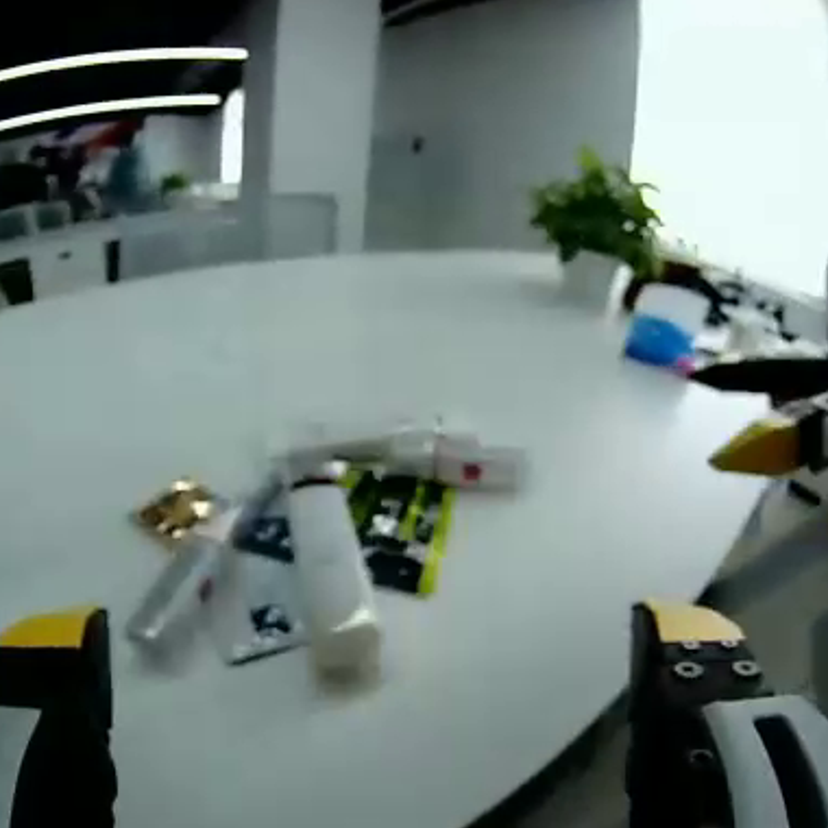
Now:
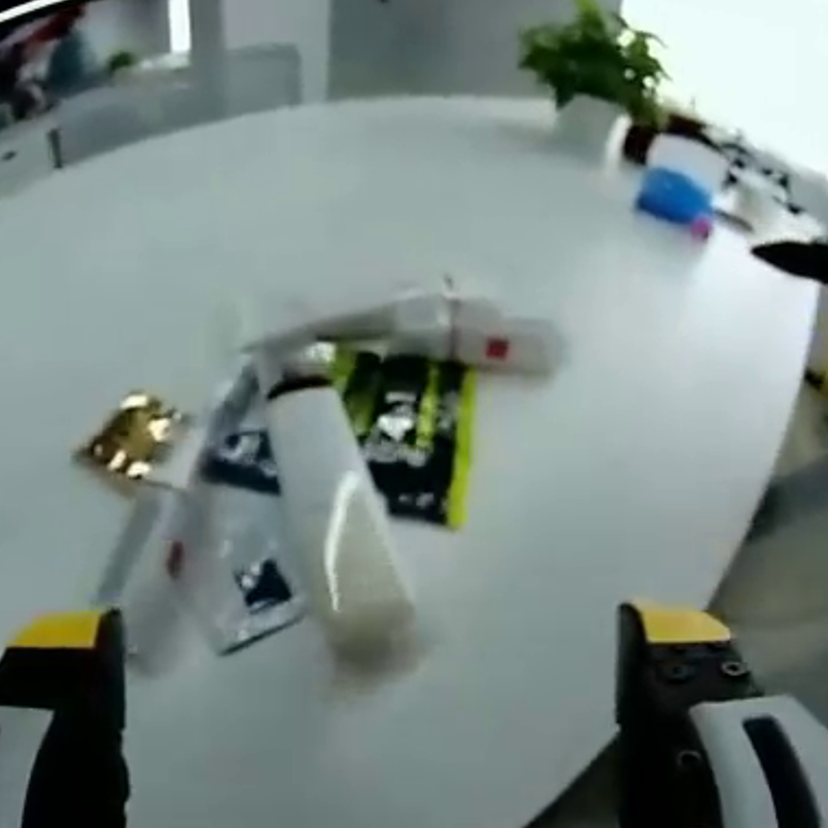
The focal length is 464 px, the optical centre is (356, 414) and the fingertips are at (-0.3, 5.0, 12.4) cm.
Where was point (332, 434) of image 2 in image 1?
[337, 517]
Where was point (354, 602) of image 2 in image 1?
[337, 625]
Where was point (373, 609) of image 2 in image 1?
[351, 633]
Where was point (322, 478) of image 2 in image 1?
[325, 543]
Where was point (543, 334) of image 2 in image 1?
[516, 460]
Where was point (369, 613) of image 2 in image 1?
[348, 638]
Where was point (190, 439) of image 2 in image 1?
[226, 514]
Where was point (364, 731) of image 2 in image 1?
[337, 731]
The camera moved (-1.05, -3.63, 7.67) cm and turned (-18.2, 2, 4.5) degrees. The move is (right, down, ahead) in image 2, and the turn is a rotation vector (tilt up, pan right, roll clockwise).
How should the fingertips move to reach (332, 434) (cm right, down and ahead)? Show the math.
Same point in image 1: (337, 517)
Lens distortion: small
Without the rotation = (337, 517) rotated by (18.2, -2, -4.5) degrees = (323, 370)
Disparity in y = 370 - 434 = -64 px
Pixels from centre = 370 - 414 = -44 px
Depth = (focal length · move down - pixels from centre · move ahead) / disparity = (464 · (-3.63) - (-44) · 7.67) / (-64) = (-1684.32 - (-337.48)) / (-64) = -1346.84 / (-64) = 21.0 cm
Right of the camera = (x - centre x) · depth / focal length = (332 - 356) · 21.0 / 464 = -1.1 cm
Down from the camera = (y - centre y) · depth / focal length = (434 - 414) · 21.0 / 464 = 0.9 cm
From the fingertips = (right, down, depth) - fingertips = (-1.1, 0.9, 21.0) - (-0.3, 5.0, 12.4) = (-0.8, -4.1, 8.6) cm
If I closed now, would that point be between the fingertips? no
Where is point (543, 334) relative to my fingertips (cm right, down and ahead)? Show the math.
Same point in image 1: (516, 460)
Lens distortion: too large to triangulate
Depth by eye ≈ 28.6 cm
Right of the camera ≈ 12.4 cm
Down from the camera ≈ -5.3 cm
From the fingertips = (right, down, depth) - fingertips = (12.4, -5.3, 28.6) - (-0.3, 5.0, 12.4) = (12.7, -10.3, 16.2) cm
If I closed now, would that point be between the fingertips? no
